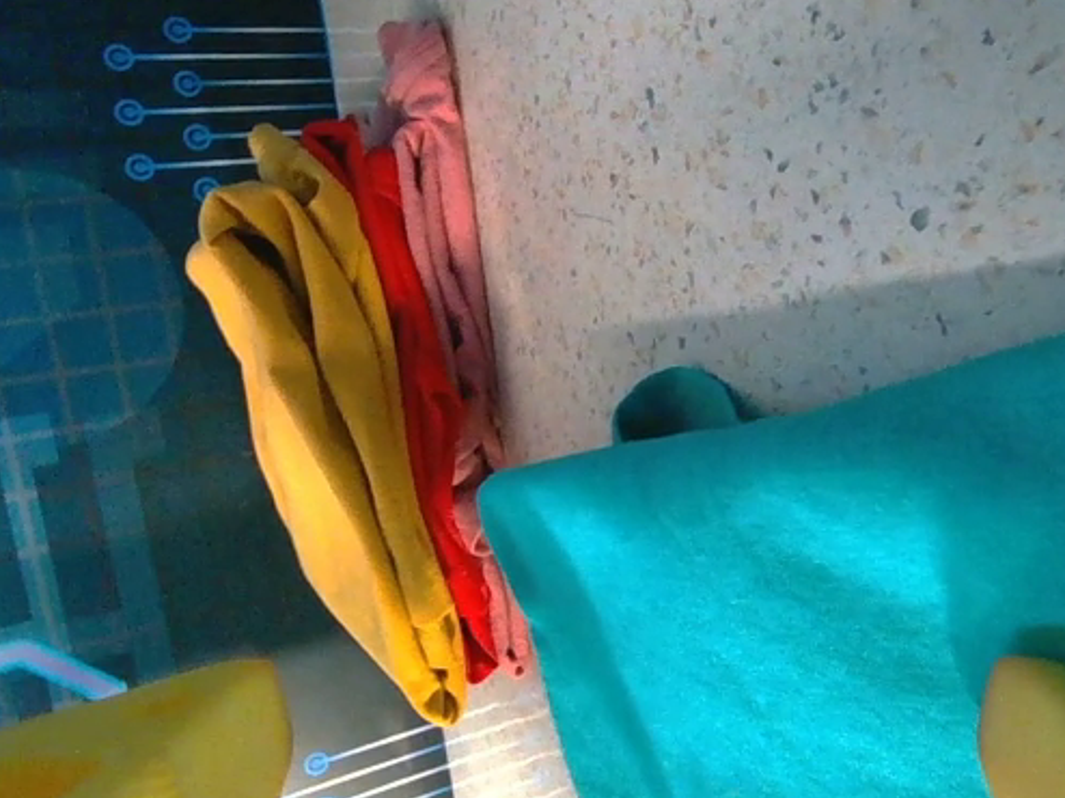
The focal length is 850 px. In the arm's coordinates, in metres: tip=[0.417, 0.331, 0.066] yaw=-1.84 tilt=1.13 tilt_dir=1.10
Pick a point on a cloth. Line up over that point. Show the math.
Cloth: pixel (281, 264)
Spot straight below the gripper: (874, 628)
Error right in the picture ~ -0.236 m
Error up in the picture ~ 0.024 m
Picture right, in the arm's axes = (cos(yaw), sin(yaw)) = (cos(-1.84), sin(-1.84)) = (-0.266, -0.964)
Picture up, in the arm's axes = (-sin(yaw), cos(yaw)) = (0.964, -0.266)
Move = error right * picture right + error up * picture up = -0.236 * (-0.266, -0.964) + 0.024 * (0.964, -0.266) = (0.086, 0.221) m
Goal = tip + move = (0.417, 0.331) + (0.086, 0.221) = (0.503, 0.552) m
Length of the move = sqrt(0.086**2 + 0.221**2) = 0.237 m
Lined up already (within 0.02 m)? 0.237 >= 0.02, so no
